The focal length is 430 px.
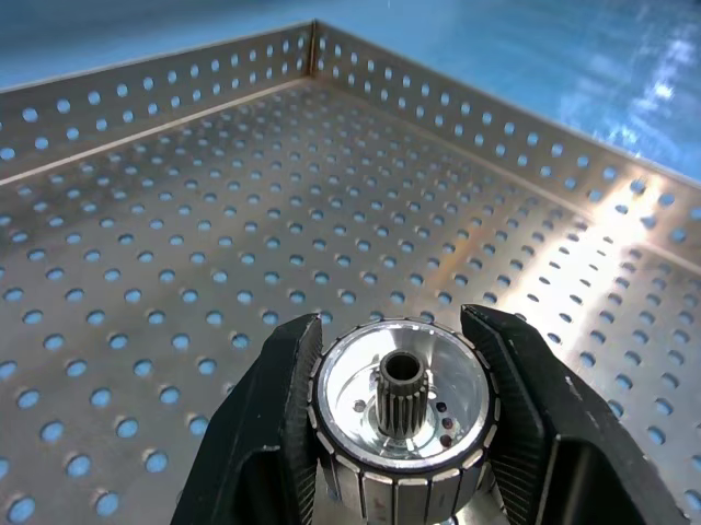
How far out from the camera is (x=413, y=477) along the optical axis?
0.069m

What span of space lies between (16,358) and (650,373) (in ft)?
0.836

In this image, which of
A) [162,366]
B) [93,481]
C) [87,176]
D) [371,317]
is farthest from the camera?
[87,176]

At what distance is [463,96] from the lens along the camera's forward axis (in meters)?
0.282

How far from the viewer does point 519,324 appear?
0.086 m

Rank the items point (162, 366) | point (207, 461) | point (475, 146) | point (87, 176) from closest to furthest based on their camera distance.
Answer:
point (207, 461) < point (162, 366) < point (87, 176) < point (475, 146)

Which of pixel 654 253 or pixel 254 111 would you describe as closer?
pixel 654 253

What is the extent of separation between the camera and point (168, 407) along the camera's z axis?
0.152 m

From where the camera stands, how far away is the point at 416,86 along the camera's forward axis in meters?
0.297

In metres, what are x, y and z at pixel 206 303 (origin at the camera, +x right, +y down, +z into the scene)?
(-0.061, 0.016, 0.185)

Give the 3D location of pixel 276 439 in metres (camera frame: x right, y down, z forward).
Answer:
(-0.011, 0.025, 0.062)

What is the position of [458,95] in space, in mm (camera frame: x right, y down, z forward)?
(71, -112, 283)

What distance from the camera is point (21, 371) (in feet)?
0.504

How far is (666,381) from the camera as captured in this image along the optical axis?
0.617 feet

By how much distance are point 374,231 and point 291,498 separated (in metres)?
0.175

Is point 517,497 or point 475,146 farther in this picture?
point 475,146

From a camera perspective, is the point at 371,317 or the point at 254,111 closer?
the point at 371,317

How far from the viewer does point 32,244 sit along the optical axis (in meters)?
0.193

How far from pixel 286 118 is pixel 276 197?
0.281 feet

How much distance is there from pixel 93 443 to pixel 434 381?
0.119 metres

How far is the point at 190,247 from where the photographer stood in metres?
0.205

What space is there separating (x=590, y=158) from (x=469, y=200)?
7.4 cm

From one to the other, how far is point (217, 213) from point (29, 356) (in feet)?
0.335
